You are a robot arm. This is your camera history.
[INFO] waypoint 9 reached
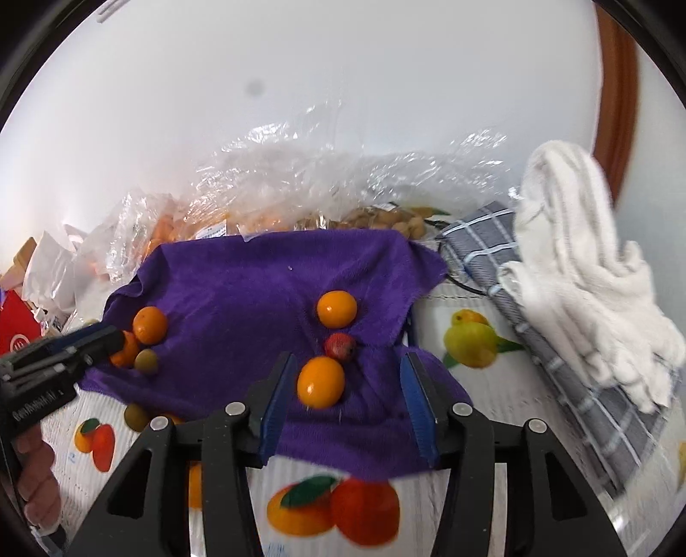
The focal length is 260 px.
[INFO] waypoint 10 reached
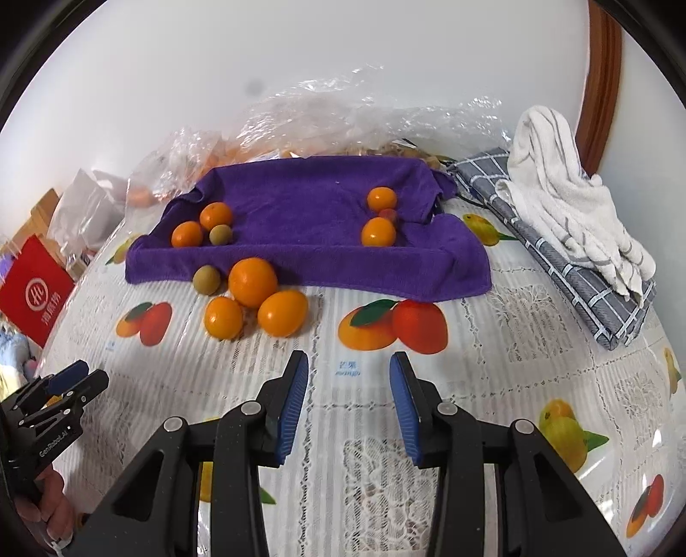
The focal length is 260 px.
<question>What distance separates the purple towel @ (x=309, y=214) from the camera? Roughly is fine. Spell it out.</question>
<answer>thirty centimetres</answer>
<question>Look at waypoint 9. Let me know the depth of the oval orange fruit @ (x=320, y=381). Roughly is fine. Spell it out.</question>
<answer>sixteen centimetres</answer>
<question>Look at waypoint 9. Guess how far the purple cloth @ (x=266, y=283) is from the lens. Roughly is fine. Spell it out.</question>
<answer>twenty-seven centimetres</answer>
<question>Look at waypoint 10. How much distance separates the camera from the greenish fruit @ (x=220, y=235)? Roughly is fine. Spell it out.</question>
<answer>twenty-six centimetres</answer>
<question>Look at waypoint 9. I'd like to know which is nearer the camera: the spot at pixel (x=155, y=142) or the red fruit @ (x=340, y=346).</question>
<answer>the red fruit @ (x=340, y=346)</answer>
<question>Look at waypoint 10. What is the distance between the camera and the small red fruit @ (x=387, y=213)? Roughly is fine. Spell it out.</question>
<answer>twenty-six centimetres</answer>
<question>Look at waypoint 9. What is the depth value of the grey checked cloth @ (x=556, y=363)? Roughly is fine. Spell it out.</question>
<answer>fifteen centimetres</answer>
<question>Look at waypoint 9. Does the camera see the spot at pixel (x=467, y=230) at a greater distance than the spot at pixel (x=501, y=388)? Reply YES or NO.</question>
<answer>YES</answer>
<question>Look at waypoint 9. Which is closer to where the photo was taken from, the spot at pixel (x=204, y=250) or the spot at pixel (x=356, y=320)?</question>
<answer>the spot at pixel (x=356, y=320)</answer>
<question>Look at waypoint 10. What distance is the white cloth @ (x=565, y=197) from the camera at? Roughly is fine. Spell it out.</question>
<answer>twenty-one centimetres</answer>
